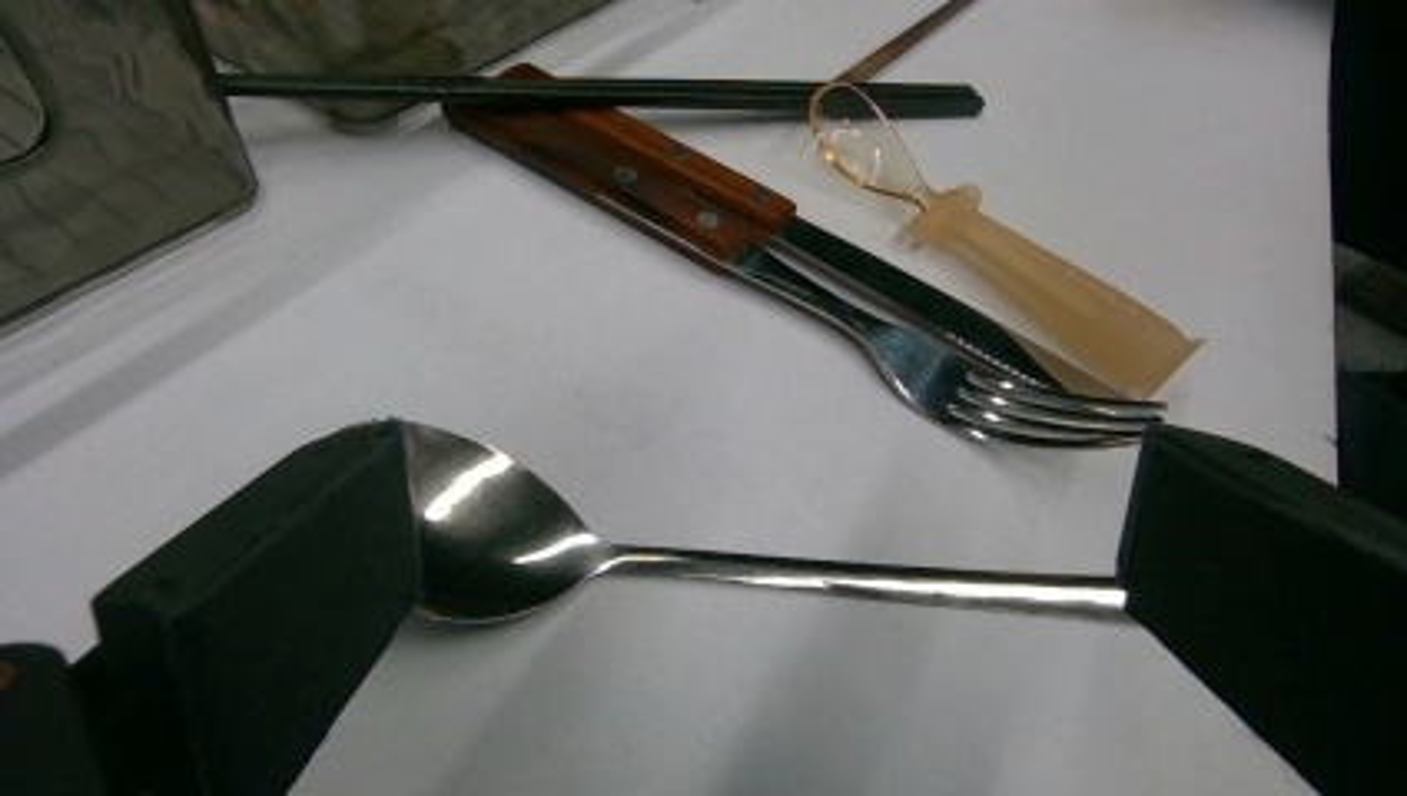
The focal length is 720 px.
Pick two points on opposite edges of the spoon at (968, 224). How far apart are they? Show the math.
Actual size: about 13.0 cm
Edge pixels: (811, 107), (1170, 375)
Size in the image = sqrt((1170 - 811)^2 + (375 - 107)^2) = 448 px
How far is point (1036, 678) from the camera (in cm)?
13.7
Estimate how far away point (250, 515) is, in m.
0.065
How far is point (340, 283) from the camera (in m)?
0.169
